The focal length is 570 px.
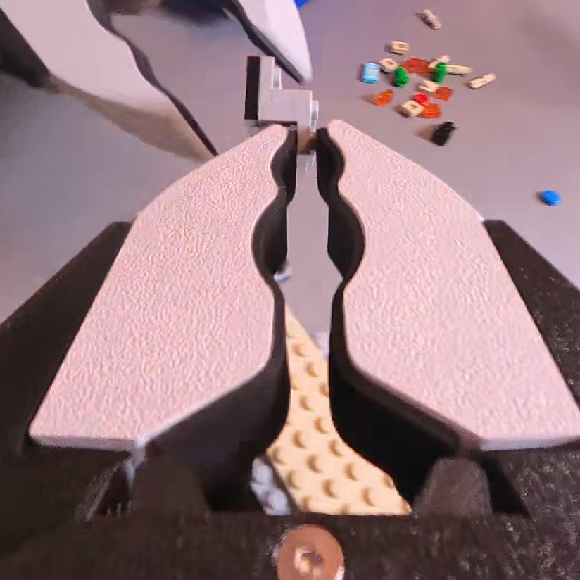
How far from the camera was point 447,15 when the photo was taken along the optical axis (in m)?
0.355

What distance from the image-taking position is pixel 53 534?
63 millimetres

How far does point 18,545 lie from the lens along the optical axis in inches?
2.45

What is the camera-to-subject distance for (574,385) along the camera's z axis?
0.237 feet

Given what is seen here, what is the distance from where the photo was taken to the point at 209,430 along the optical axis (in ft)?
0.238
